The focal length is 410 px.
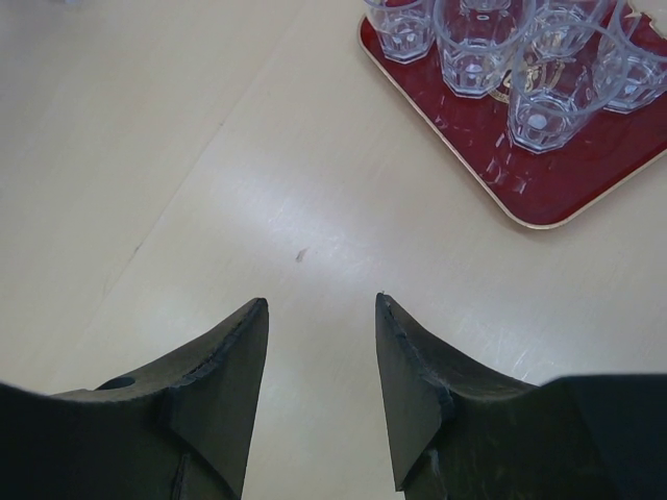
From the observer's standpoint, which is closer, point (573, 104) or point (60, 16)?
point (573, 104)

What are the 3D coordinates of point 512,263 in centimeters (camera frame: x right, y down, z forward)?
(12.9, 0.7, 29.9)

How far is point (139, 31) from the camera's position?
43.0cm

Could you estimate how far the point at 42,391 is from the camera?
37.2cm

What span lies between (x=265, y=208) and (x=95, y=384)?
0.711 ft

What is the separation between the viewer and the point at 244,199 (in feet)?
1.187

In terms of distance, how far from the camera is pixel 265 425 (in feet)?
1.045

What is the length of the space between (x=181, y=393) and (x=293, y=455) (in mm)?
273

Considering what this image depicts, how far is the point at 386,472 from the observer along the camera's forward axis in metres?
0.291

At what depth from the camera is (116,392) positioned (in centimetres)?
6.7

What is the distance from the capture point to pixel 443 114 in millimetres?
330

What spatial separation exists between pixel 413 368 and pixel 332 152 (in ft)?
0.950

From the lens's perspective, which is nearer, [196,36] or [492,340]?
[492,340]

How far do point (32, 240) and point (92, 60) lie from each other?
200mm

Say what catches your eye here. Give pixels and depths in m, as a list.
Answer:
- tray (562, 182): 0.298 m
- table (208, 208): 0.368 m

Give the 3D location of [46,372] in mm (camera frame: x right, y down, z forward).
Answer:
(-266, 110, 375)

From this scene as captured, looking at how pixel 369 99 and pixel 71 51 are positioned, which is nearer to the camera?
pixel 369 99

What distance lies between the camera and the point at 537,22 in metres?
0.318
